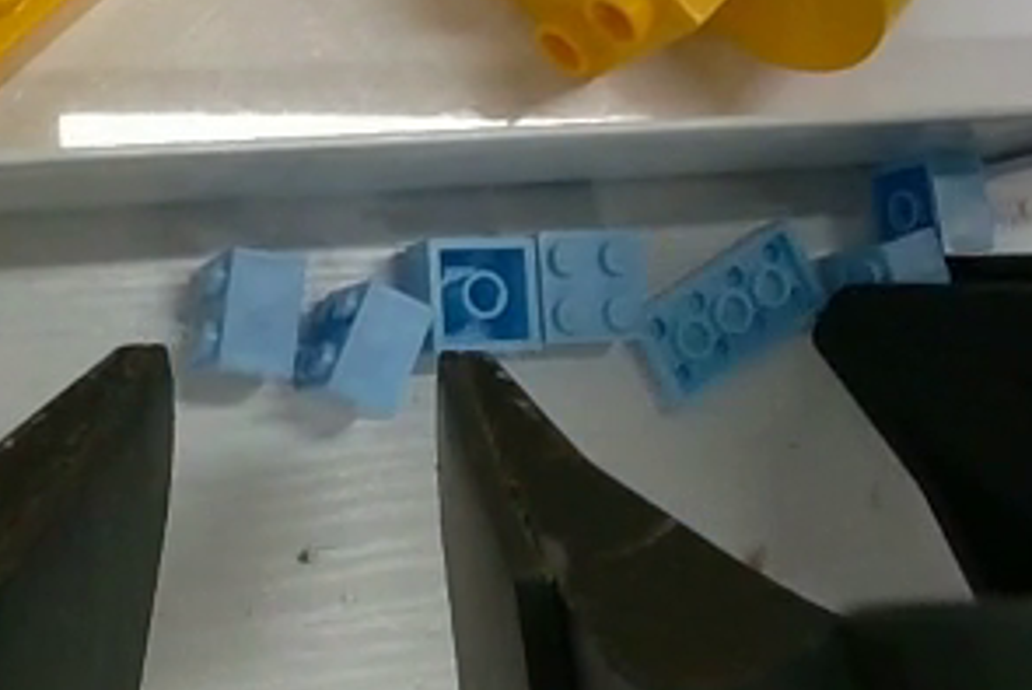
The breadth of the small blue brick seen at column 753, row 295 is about 1.5 cm.
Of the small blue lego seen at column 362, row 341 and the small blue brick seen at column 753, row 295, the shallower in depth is the small blue lego.
